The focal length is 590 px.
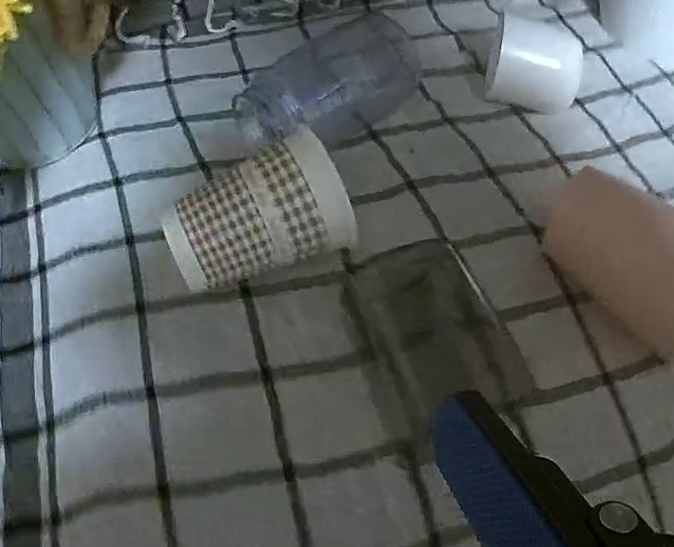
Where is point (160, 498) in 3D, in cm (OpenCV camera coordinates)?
(-8.0, 11.1, 26.0)

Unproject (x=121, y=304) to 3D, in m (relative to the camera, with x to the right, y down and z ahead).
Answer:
(-0.123, 0.019, 0.320)

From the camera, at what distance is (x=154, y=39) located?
1.525ft

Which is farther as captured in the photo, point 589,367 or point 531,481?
point 589,367

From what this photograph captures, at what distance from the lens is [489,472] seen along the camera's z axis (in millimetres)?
94

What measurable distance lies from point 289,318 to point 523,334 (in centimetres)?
13.2

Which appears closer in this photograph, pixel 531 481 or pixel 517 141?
pixel 531 481

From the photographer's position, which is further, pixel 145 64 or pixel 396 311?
pixel 145 64

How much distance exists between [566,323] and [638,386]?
5.8cm

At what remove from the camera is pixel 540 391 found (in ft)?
0.976

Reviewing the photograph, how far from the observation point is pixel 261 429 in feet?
0.931

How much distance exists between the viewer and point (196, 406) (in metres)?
0.288

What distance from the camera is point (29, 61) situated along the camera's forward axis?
0.305 meters

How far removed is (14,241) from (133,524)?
0.209 metres

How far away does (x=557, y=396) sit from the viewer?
0.295m

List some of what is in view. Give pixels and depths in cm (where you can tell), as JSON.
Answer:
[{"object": "smoky glass tumbler", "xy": [439, 320]}, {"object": "pink cup", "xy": [639, 259], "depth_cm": 27.9}, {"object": "clear plastic cup", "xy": [328, 87]}, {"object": "pale blue vase", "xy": [38, 87], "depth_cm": 32.6}, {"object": "plaid-sleeved paper cup", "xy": [259, 213], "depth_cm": 29.2}, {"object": "white cup", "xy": [532, 66], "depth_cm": 37.8}]

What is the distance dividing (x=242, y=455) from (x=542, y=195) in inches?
9.79

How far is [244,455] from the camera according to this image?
0.904 ft
